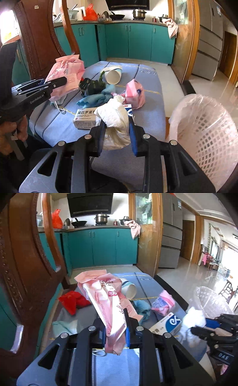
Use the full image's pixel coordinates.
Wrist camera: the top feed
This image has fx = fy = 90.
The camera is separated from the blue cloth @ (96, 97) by 23.0 cm.
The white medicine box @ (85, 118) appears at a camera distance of 18.4 cm.
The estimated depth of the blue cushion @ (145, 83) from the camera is 31.1 cm.
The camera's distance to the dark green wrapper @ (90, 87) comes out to 23.1 cm.
